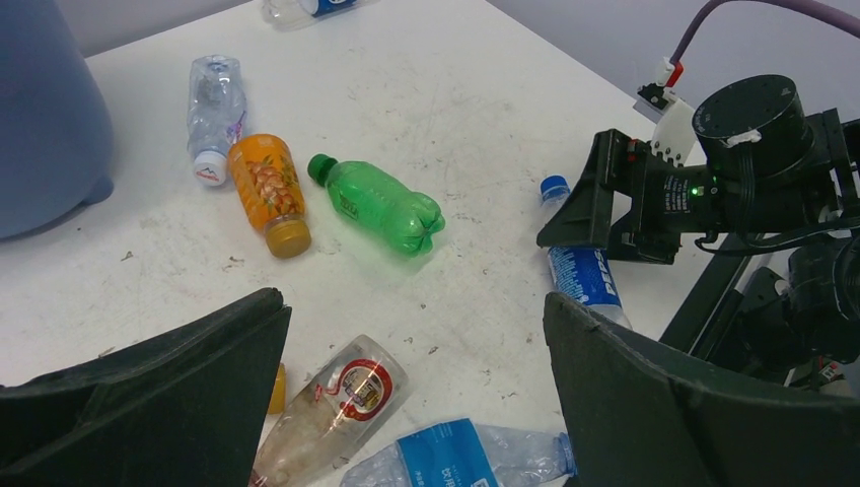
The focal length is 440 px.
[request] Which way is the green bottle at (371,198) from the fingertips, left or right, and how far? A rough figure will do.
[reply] 5 centimeters left
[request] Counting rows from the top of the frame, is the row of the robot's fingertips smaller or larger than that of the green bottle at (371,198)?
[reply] larger
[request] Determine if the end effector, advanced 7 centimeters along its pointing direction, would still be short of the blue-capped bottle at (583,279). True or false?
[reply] true
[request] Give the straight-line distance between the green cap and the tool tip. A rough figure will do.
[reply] 35 centimeters
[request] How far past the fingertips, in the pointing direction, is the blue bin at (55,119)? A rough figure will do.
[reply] 21 centimeters
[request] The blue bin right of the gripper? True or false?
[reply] false
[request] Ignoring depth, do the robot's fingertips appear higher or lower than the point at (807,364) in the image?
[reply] higher
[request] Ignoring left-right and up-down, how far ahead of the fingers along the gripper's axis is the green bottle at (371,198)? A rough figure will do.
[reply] 22 centimeters
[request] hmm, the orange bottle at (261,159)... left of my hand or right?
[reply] left
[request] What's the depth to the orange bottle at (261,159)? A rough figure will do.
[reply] 41 centimeters
